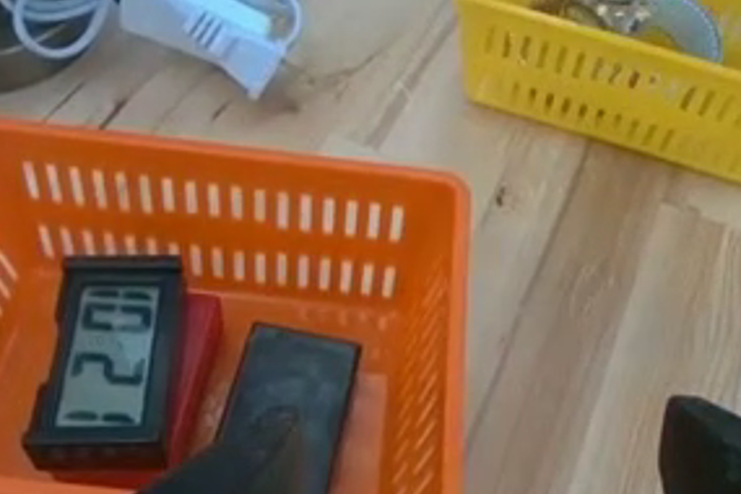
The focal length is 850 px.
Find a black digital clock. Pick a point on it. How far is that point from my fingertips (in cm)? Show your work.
Where the fingertips would meet: pixel (494, 442), depth ≈ 11.0 cm
Black digital clock: pixel (102, 414), depth ≈ 22.1 cm
Ahead = object depth - fingertip depth = 22.1 - 11.0 = 11.1 cm
Right of the fingertips ≈ -9.3 cm
Down from the fingertips ≈ 1.2 cm
Total distance = √(ahead² + right² + down²) = √(11.1² + (-9.3)² + 1.2²) = 14.5 cm
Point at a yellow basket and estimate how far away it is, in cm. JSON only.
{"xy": [708, 115], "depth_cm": 31.8}
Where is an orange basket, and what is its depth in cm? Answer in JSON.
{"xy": [315, 237], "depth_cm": 26.7}
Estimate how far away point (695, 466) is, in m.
0.096
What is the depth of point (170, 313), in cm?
24.1
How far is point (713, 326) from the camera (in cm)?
30.2
